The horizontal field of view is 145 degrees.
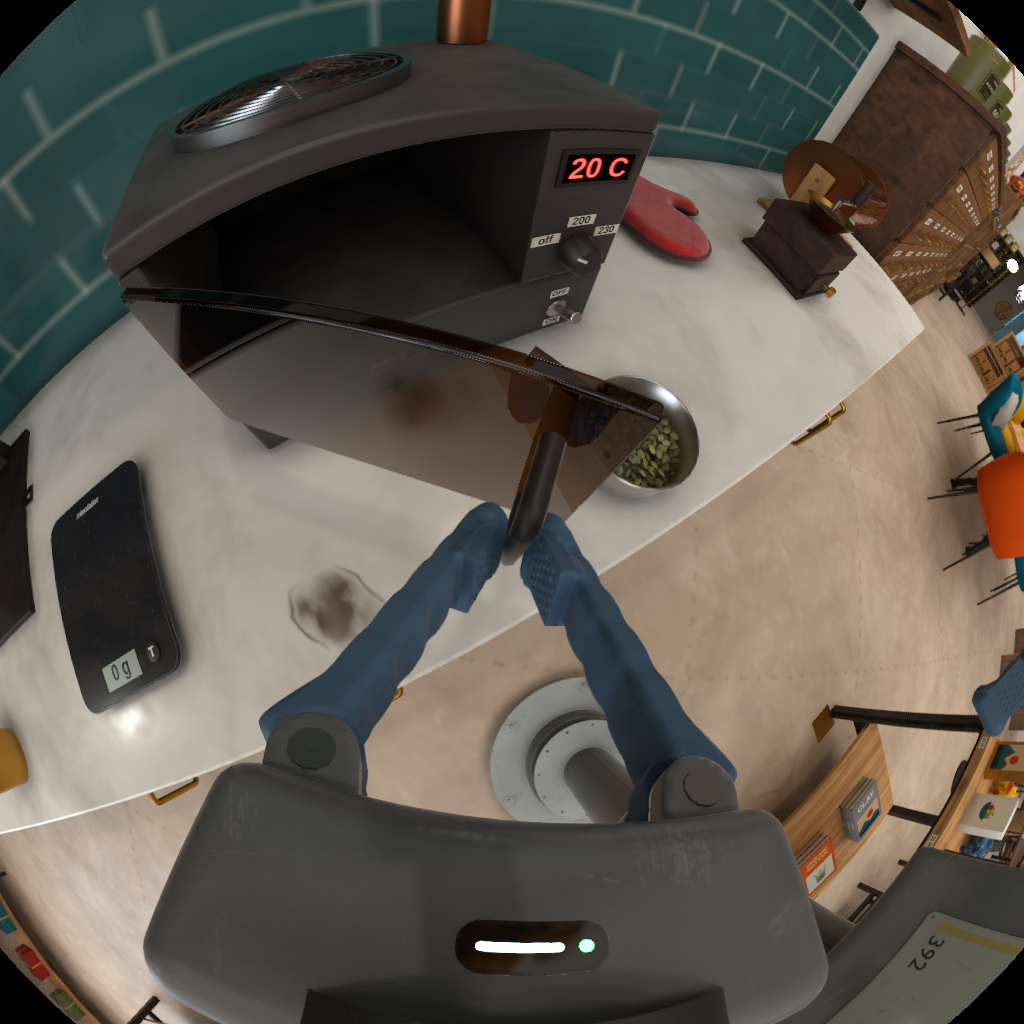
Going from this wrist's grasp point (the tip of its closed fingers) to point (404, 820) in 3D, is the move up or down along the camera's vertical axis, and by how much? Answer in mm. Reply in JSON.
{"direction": "down", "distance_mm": 30}

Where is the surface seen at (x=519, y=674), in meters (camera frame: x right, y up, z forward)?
(0.022, -0.482, 1.138)

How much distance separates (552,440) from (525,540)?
0.117 ft

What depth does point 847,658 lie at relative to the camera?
1.269m

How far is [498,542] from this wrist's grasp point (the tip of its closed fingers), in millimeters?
14

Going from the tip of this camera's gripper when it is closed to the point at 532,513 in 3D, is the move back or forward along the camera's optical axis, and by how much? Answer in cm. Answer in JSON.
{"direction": "back", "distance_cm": 4.5}

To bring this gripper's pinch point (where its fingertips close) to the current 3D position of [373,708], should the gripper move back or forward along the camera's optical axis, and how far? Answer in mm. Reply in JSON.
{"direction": "back", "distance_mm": 92}

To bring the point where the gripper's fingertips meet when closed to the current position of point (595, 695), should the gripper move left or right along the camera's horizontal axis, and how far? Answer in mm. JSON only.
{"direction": "right", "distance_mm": 24}

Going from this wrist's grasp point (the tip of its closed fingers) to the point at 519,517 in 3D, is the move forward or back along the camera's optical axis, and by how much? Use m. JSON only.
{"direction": "back", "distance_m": 0.043}

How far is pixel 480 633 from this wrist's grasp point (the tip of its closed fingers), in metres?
0.149

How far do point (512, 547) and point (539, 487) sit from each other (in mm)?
30

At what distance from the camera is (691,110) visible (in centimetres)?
45.0

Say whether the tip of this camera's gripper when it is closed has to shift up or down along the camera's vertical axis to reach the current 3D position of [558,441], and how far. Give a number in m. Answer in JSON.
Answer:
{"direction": "up", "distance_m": 0.037}

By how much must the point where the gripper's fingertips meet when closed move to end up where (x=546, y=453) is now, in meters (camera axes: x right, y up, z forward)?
(0.011, 0.032, -0.039)

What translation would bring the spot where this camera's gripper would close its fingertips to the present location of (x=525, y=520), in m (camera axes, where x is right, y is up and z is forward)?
(0.003, 0.010, -0.044)

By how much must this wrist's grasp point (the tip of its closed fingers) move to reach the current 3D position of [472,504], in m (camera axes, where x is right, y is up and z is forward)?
(-0.033, 0.018, 0.149)

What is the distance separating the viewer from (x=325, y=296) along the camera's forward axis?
0.274m

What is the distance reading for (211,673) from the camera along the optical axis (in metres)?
0.259

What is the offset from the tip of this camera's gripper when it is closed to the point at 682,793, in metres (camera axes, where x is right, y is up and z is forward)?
(0.033, -0.043, -0.115)
